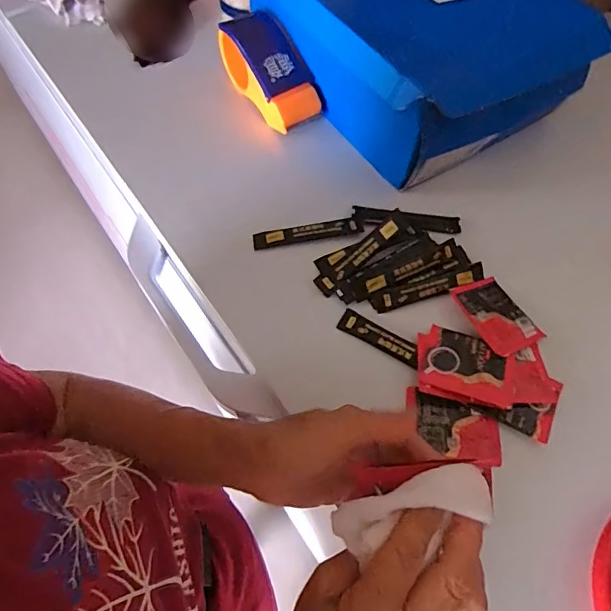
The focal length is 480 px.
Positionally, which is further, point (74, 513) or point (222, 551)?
point (222, 551)

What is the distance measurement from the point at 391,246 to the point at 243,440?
0.265 meters

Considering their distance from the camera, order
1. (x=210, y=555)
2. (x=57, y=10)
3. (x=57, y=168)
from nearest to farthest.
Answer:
(x=210, y=555) < (x=57, y=10) < (x=57, y=168)

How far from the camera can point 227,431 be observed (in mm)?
322

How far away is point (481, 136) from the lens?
1.647 feet

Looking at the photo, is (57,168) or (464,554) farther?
(57,168)

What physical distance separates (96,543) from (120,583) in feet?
0.091

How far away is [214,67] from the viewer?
2.103 feet

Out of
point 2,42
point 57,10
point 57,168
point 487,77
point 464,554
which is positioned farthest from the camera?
point 57,168

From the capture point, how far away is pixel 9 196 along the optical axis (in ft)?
4.774

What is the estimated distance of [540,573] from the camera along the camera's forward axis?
1.181 ft

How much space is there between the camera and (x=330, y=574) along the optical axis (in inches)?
10.84

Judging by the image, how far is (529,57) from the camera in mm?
479

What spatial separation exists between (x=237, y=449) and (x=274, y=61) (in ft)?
1.454

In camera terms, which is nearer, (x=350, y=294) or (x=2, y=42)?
(x=350, y=294)

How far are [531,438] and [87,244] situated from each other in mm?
1529

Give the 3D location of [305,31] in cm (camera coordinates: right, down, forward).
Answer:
(0.0, -32.7, 57.5)

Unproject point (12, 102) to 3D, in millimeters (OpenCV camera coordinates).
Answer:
(-875, -606, 1429)

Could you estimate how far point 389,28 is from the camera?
512 millimetres

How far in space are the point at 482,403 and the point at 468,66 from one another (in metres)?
0.327

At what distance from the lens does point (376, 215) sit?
51.6 cm

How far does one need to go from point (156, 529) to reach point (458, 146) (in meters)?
0.443

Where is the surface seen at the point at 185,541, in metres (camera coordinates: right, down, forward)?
(-0.091, 0.178, 0.357)
